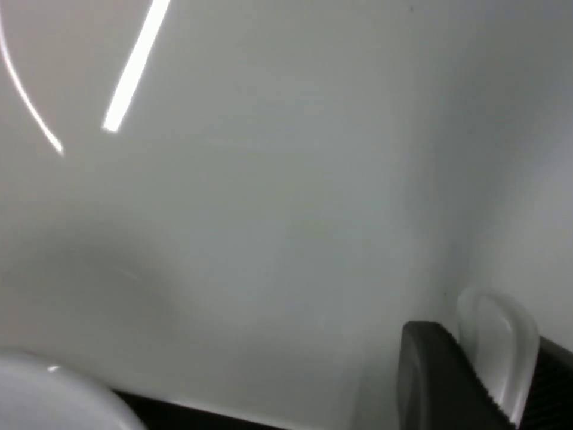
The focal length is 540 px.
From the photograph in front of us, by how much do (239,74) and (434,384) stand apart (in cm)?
9.7

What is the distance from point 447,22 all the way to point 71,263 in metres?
0.12

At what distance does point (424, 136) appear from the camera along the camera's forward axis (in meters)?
0.15

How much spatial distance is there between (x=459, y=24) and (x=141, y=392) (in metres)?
0.14

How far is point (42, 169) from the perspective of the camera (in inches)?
5.47

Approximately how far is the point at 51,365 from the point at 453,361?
0.10 m

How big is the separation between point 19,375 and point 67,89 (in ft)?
0.24

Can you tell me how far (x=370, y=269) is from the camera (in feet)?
0.50

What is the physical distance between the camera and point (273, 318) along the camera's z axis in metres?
0.15

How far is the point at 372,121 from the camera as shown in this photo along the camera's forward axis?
0.15m

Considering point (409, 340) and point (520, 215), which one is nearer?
point (409, 340)

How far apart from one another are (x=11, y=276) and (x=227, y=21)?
3.52 inches

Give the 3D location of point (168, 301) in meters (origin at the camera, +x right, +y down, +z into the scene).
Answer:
(-0.033, 0.024, 0.147)

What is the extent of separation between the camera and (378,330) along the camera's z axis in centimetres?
15.4

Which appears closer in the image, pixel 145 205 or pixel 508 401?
pixel 508 401

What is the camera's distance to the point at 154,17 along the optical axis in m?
0.15

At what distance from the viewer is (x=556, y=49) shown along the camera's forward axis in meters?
0.16

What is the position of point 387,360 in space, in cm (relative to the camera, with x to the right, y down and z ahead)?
(2.9, 4.2, 15.6)

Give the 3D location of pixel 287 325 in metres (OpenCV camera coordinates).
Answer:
(0.000, 0.031, 0.151)

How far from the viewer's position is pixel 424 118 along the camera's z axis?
5.93 inches

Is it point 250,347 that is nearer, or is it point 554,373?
point 554,373
